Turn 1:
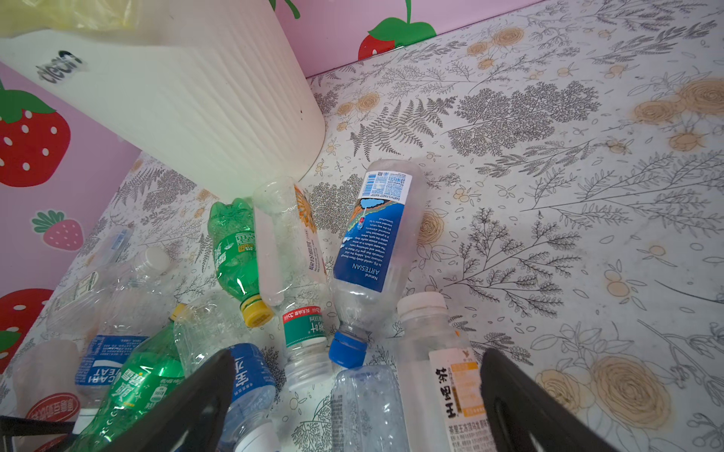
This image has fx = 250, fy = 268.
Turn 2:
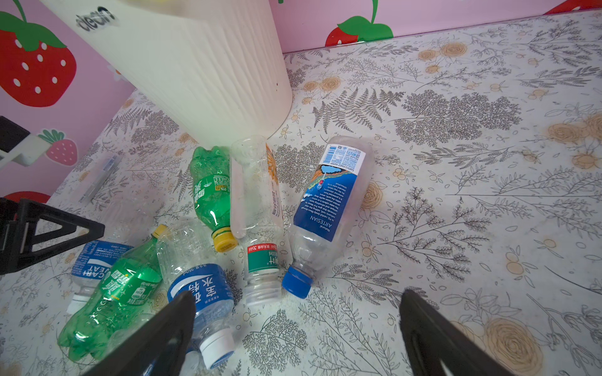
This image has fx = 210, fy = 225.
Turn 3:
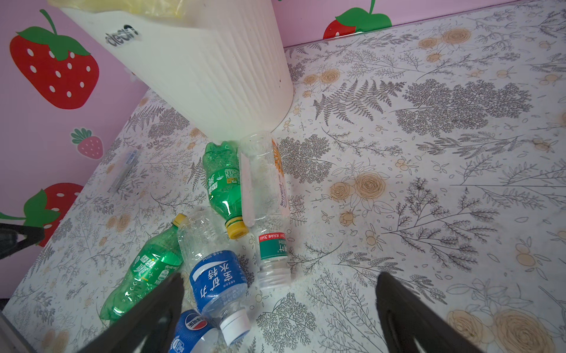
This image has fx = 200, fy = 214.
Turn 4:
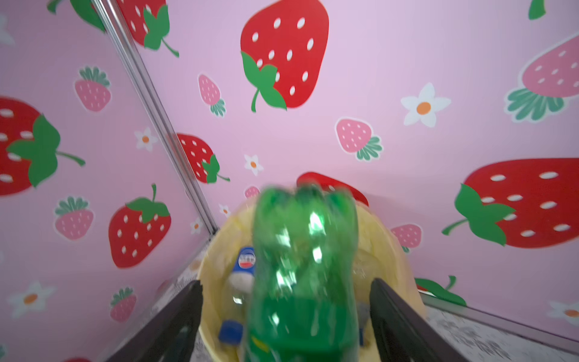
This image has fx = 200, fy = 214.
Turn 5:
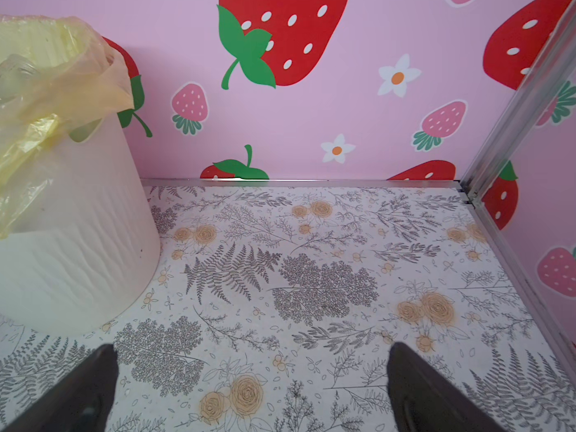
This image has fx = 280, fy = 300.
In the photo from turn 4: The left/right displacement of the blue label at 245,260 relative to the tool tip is 6cm left.
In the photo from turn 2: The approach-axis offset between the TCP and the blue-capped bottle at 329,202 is 13cm.
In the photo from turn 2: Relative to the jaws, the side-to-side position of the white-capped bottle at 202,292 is 10cm left.
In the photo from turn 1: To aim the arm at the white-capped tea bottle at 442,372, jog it 6cm right and 7cm down.
